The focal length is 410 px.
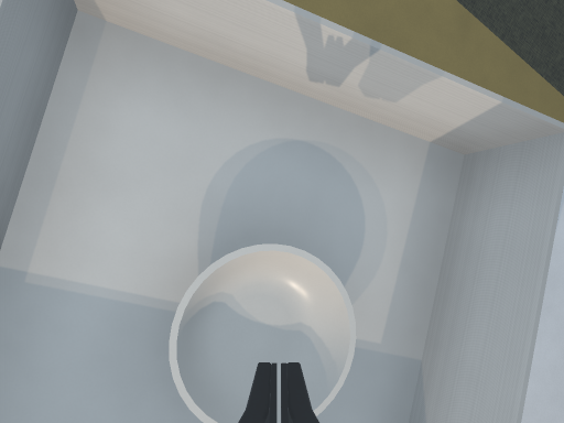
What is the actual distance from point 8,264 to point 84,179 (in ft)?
0.151

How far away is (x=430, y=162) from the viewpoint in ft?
0.751

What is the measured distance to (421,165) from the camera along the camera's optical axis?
22.7 cm

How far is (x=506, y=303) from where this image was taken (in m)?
0.182

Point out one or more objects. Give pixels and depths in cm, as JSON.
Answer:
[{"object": "bin", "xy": [252, 158], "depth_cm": 19.9}, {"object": "bowl", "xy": [260, 325], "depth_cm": 19.4}]

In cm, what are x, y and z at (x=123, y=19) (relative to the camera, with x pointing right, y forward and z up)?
(-6.8, 17.6, 8.3)

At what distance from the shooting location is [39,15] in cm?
14.1

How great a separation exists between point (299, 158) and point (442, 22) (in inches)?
4.85

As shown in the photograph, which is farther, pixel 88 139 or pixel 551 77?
pixel 551 77

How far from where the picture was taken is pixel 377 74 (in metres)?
0.168

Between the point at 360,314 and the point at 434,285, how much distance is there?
48mm

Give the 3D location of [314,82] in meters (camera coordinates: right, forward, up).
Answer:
(0.015, 0.190, 0.060)

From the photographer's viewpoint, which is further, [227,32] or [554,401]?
[554,401]

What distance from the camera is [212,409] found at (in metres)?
0.171

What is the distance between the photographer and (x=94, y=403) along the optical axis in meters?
0.176

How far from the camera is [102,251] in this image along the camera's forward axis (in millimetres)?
178

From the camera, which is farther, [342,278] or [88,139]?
[342,278]

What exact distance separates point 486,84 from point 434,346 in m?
0.157
